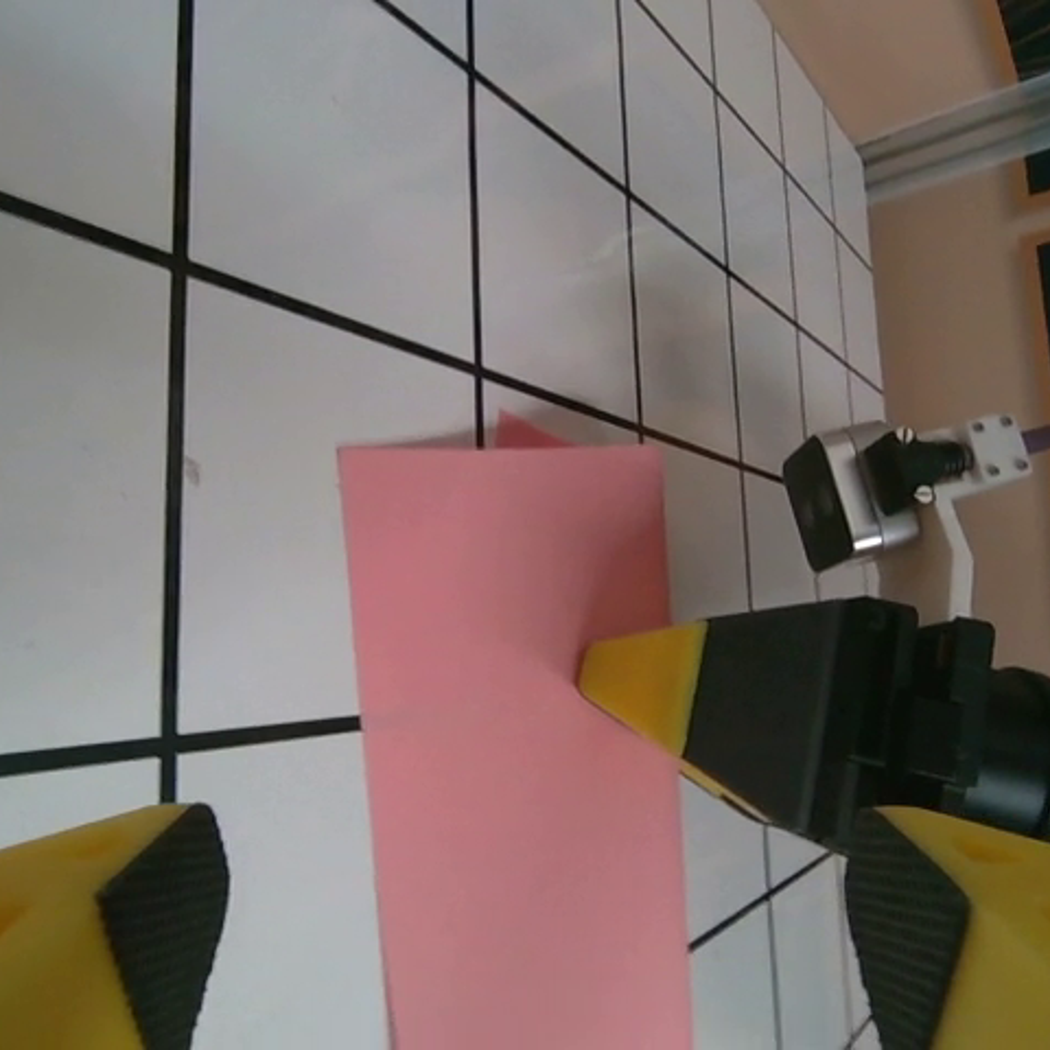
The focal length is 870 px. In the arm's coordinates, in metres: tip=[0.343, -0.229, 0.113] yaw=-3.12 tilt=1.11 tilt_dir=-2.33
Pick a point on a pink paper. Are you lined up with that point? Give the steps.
Pink paper: at (523, 814)
Going straight down, the gripper lands at: (59, 799)
Offset right in the image ≈ 0.119 m
Offset up in the image ≈ -0.010 m
Image right, in the arm's axes = (cos(yaw), sin(yaw)) = (cos(-3.12), sin(-3.12)) = (-1.000, -0.022)
Image up, in the arm's axes = (-sin(yaw), cos(yaw)) = (0.022, -1.000)
Move = offset right × image right + offset up × image up = 0.119 × (-1.000, -0.022) + (-0.010) × (0.022, -1.000) = (-0.119, 0.007) m
Goal = tip + move = (0.343, -0.229) + (-0.119, 0.007) = (0.224, -0.222) m
Length of the move = √((-0.119)² + 0.007²) = 0.119 m
Lined up (within 0.02 m)? 0.119 ≥ 0.02, so no
